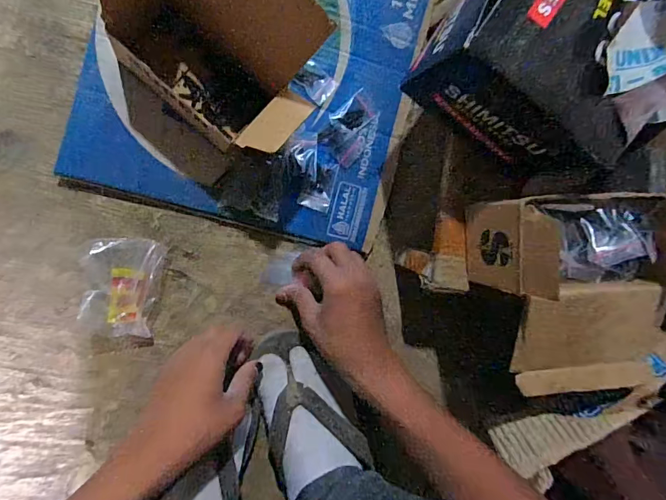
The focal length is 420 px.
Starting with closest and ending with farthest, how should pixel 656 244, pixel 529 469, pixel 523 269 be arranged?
pixel 523 269 → pixel 656 244 → pixel 529 469

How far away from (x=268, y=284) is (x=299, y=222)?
2.81 inches

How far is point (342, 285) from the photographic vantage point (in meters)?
0.39

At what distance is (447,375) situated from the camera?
18.61 inches

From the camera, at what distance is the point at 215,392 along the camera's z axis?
35.4 centimetres

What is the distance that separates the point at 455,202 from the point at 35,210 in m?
0.39

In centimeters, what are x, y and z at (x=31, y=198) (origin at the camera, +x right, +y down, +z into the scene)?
(-28.7, -4.8, 36.5)

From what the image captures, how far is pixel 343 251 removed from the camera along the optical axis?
426 millimetres

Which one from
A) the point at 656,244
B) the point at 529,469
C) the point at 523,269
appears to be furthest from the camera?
the point at 529,469

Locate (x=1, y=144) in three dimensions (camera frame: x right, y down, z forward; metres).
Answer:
(-0.311, -0.098, 0.351)

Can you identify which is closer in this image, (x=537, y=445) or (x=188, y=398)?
(x=188, y=398)

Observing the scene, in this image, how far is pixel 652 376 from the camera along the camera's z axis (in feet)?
1.35

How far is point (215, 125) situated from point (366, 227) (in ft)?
0.62

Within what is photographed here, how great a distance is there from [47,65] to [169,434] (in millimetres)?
346

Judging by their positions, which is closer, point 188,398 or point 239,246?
point 188,398

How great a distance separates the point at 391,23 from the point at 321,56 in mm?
84

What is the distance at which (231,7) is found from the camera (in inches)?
12.37

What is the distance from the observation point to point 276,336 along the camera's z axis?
43.8 centimetres

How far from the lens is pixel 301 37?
1.009ft

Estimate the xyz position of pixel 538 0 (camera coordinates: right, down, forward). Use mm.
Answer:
(133, -166, 284)

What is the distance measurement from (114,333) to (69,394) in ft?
0.26

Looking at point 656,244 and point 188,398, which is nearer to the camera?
point 188,398

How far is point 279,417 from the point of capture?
16.33 inches
